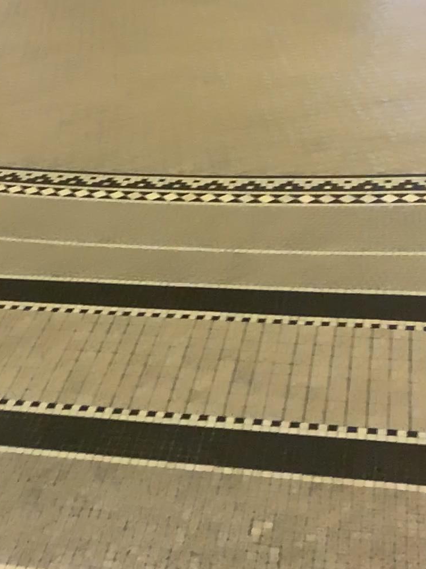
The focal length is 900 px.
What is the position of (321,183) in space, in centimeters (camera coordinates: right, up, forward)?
(35, 33, 302)

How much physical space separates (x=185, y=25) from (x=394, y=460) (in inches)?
131

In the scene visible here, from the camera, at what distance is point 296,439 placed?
1935 millimetres

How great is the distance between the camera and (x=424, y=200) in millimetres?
2864

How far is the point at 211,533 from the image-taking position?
171 cm

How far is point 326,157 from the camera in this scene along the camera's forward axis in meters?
3.18

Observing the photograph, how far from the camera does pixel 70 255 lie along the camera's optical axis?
2.68 metres

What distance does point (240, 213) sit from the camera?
287 cm

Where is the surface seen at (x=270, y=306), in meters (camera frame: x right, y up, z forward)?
(0.15, -0.06, 2.38)

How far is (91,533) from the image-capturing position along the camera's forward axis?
5.62ft

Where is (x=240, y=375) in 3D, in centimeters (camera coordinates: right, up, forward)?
(7, -21, 214)

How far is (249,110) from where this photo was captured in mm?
3616

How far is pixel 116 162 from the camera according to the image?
327 centimetres

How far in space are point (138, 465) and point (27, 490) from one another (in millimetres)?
237

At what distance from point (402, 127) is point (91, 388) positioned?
1763 mm
